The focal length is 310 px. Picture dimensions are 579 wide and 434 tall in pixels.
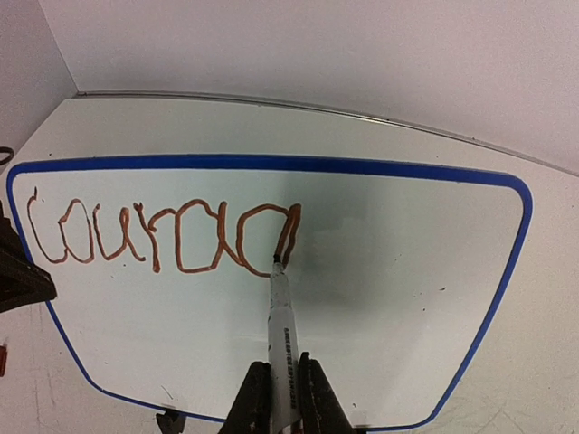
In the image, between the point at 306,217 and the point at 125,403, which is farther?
the point at 125,403

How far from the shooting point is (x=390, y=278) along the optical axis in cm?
14.2

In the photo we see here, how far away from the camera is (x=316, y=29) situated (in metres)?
0.39

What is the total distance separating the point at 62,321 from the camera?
0.615ft

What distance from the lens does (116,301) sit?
16.9cm

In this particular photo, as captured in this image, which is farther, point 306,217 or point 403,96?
point 403,96

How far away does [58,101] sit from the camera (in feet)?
1.85

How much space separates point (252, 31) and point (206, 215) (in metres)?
0.40

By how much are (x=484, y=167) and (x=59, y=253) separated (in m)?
0.51

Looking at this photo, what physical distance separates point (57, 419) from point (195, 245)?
0.944 ft

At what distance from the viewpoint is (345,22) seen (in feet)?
1.20

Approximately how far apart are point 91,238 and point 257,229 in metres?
0.10

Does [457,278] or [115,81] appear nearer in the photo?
[457,278]

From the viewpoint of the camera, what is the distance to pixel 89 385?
24.5 centimetres

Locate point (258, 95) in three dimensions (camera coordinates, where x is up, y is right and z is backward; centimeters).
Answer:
(21.4, -4.2, -51.4)

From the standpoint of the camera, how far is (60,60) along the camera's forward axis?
0.52 metres

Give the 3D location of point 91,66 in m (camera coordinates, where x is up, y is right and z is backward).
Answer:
(0.330, -0.414, -0.536)

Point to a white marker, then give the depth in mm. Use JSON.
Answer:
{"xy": [282, 334], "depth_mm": 101}
